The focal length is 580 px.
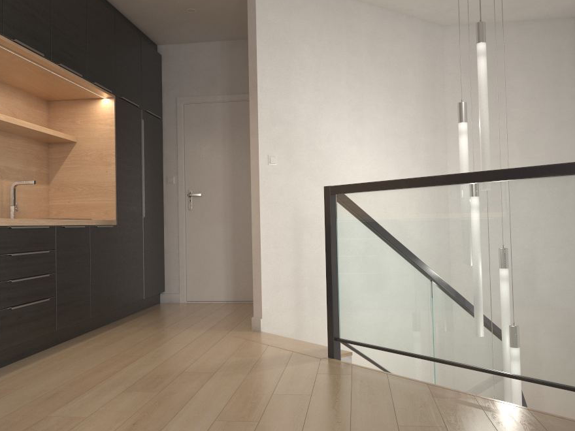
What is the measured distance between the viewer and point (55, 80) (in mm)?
4196

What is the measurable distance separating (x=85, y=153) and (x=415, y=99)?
3003mm

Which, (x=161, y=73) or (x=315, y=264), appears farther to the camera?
(x=161, y=73)

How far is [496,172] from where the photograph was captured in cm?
255

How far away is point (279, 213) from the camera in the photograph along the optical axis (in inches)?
173

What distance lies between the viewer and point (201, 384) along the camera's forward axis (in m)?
2.88

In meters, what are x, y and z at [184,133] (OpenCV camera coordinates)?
(-1.07, -0.85, 5.99)

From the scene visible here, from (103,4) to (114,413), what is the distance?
11.6ft

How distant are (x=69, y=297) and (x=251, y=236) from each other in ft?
7.38

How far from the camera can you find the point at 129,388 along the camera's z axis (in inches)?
111

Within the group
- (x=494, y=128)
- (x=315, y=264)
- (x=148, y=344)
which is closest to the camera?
(x=148, y=344)

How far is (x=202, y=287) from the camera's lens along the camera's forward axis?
594 centimetres

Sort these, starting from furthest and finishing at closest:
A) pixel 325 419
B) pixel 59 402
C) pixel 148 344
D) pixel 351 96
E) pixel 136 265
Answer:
pixel 136 265
pixel 351 96
pixel 148 344
pixel 59 402
pixel 325 419

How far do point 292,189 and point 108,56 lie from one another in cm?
188

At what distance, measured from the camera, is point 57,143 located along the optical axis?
485 cm

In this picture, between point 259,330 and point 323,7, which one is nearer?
point 259,330

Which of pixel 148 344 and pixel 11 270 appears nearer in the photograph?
pixel 11 270

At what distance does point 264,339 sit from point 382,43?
9.31ft

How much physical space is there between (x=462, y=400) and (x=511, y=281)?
56 centimetres

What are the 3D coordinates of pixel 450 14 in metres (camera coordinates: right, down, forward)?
(1.51, -1.87, 5.37)

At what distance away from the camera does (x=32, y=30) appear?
357 cm

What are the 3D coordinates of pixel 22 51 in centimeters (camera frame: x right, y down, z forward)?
(-162, -100, 348)

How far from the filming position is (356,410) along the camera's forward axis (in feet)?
8.01
